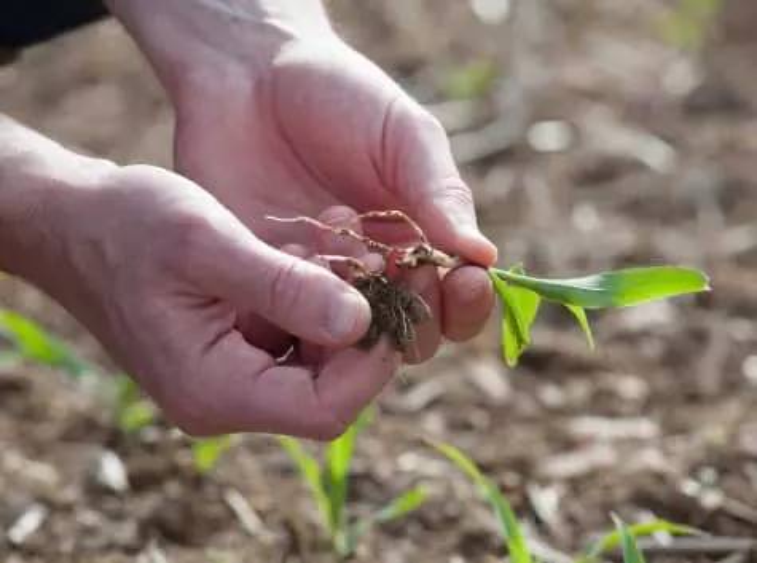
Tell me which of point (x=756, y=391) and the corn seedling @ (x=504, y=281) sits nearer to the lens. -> the corn seedling @ (x=504, y=281)
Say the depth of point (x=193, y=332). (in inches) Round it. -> 31 in
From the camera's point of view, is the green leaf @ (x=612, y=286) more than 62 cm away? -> yes
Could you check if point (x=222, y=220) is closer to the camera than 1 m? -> yes
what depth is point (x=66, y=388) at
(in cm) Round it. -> 109 cm
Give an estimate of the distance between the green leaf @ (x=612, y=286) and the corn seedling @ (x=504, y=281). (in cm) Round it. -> 4 cm
